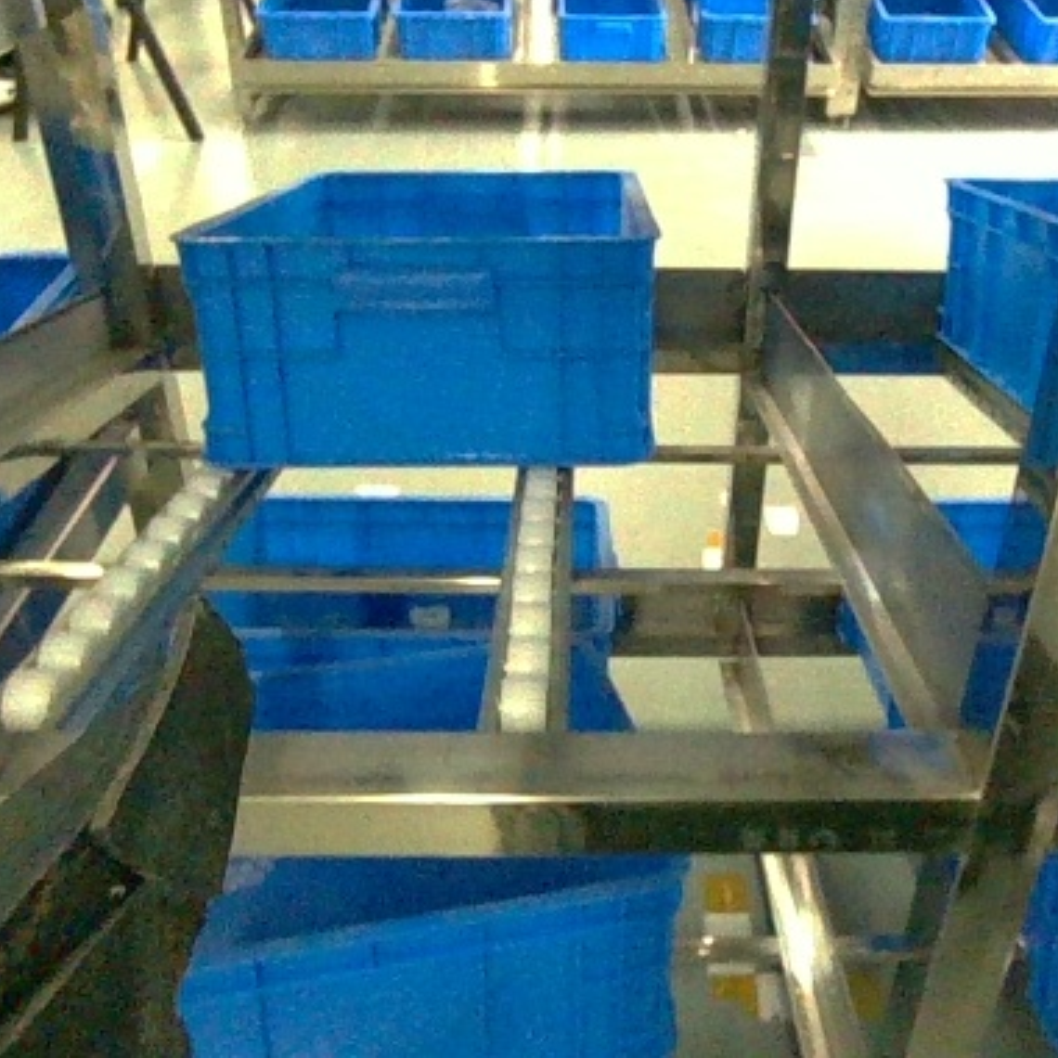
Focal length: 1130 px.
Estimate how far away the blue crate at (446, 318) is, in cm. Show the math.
True size ≈ 29.9 cm
Opposite edges: (199, 321), (650, 317)
Size in pixels = √((650 − 199)² + (321 − 317)²) = 451 px
Depth = focal length × true size ÷ size in pixels = 1130 × 29.9 ÷ 451 = 74.9 cm
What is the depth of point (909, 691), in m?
0.569
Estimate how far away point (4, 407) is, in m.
0.921
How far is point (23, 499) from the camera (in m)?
1.097
